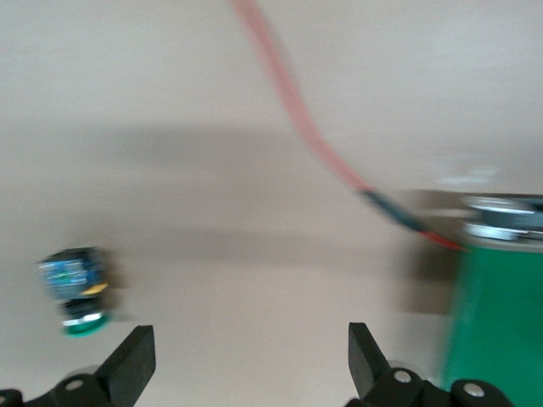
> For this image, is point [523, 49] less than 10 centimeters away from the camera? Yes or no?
no
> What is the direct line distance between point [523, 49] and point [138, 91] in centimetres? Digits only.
28.5
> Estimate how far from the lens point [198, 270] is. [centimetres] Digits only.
30.8
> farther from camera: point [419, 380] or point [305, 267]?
point [305, 267]
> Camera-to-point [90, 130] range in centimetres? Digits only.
27.4
